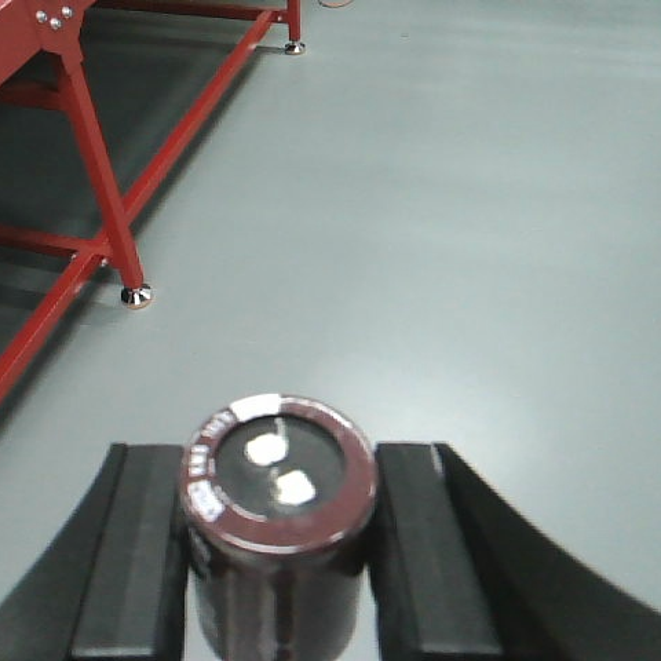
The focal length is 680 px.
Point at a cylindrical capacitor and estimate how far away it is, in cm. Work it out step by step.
Position in the image: (280, 468)
Endpoints: (189, 527), (364, 527)
Apparent span = 364 - 189 = 175 px
Real span: about 2.9 cm
Depth = focal length * real span / apparent span = 680 * 2.9 / 175 = 11.3 cm
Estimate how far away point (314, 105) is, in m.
2.178
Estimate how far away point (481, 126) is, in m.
2.041
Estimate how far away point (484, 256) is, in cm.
167.0
